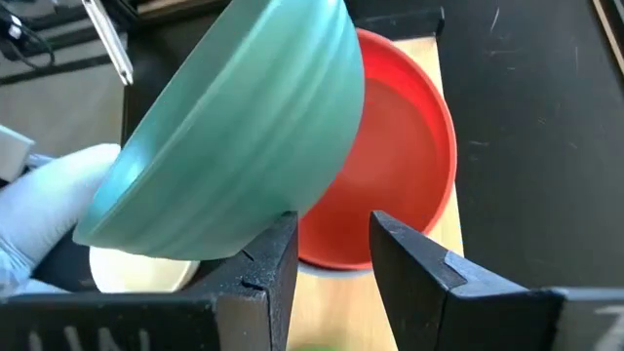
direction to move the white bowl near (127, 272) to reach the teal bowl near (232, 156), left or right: right
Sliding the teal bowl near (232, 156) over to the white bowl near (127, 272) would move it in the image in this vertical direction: down.
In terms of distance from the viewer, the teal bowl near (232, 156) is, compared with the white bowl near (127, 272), closer.
